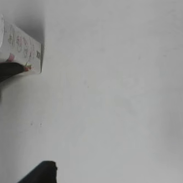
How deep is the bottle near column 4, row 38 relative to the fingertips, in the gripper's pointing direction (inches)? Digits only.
10.3
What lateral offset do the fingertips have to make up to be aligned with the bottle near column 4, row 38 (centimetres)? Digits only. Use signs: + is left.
+14.2
